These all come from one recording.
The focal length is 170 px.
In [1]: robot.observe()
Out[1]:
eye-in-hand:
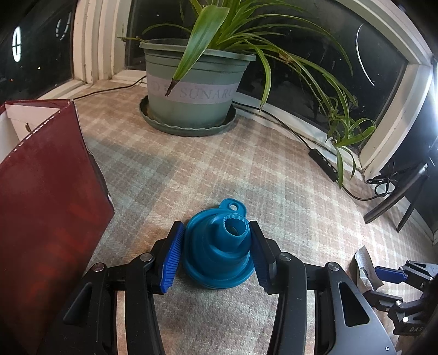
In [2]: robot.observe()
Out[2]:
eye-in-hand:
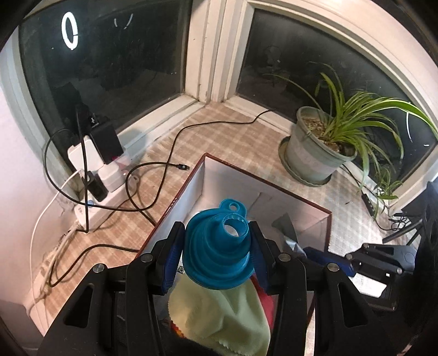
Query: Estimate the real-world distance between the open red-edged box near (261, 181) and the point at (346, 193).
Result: 32.5 centimetres
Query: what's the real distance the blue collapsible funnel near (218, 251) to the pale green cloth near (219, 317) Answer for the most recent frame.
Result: 6.0 centimetres
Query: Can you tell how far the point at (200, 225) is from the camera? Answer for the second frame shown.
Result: 11.5 centimetres
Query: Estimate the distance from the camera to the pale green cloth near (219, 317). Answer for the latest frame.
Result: 9.8 centimetres
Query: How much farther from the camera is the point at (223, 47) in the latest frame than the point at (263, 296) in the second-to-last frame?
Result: 21.3 centimetres
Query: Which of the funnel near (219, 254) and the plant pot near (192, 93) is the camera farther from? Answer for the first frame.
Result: the plant pot
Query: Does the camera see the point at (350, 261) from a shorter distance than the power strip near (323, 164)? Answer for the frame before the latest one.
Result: yes
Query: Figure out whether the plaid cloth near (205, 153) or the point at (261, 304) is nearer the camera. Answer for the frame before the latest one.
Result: the point at (261, 304)
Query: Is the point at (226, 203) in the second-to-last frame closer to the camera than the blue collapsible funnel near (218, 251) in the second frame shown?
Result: no
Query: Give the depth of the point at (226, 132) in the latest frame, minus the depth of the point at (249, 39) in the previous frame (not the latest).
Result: 23.7 centimetres
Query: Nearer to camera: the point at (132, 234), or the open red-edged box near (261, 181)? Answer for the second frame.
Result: the open red-edged box near (261, 181)
